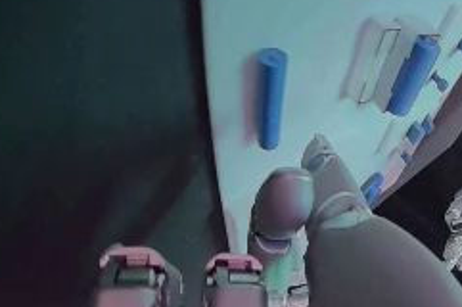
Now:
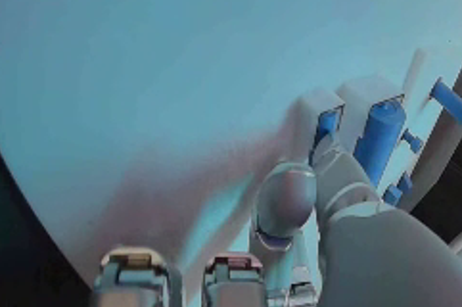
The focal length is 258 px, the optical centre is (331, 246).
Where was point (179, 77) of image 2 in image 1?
out of view
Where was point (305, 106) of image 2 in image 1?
[373, 25]
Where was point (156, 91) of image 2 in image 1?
out of view
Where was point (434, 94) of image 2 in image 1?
[460, 47]
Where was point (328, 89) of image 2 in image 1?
[385, 17]
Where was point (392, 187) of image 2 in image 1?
[417, 123]
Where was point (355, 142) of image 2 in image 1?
[401, 63]
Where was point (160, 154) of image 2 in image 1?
[286, 20]
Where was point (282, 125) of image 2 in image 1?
[356, 32]
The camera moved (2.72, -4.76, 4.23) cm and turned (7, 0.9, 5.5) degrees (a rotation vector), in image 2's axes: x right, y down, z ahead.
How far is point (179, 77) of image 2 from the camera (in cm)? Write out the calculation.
Match in image 1: out of view, so can't triangulate
Estimated depth: about 6.6 cm
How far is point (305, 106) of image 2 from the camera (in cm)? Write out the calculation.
Match in image 1: (373, 25)
Lens distortion: too large to triangulate
Estimated depth: about 11.5 cm
